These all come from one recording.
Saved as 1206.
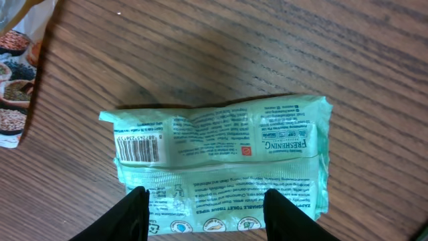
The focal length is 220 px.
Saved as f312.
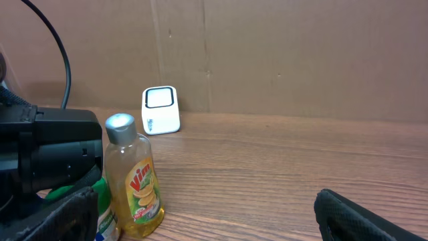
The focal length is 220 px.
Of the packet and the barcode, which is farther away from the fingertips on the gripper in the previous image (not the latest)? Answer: the barcode
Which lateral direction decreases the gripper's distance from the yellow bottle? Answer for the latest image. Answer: left
